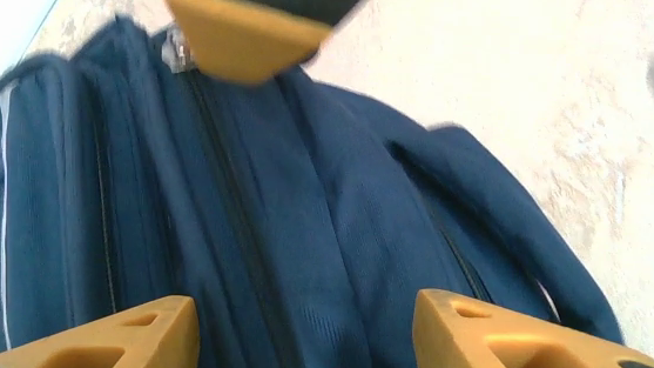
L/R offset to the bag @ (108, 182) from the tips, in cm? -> Left: 5.3 centimeters
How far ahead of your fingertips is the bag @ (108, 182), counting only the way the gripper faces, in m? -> Around 0.038 meters
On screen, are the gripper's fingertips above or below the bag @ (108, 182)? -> Below
